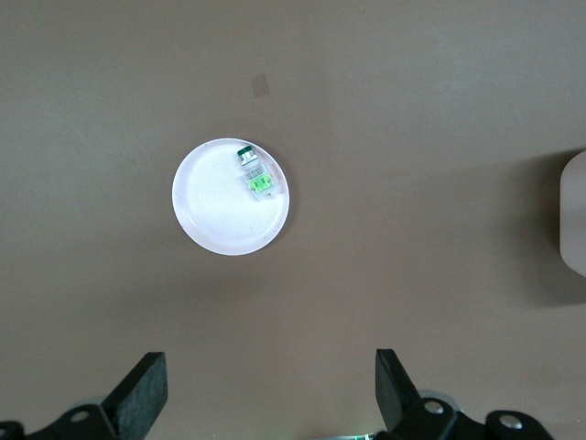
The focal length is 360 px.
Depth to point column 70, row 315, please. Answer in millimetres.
631 mm.

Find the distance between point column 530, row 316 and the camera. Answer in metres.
0.598 m.

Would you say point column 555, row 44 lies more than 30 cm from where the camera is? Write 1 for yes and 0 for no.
1

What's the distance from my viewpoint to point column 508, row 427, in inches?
3.7 in.

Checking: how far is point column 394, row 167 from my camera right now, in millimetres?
552 mm.

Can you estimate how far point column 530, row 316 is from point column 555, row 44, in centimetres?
42.6 cm.

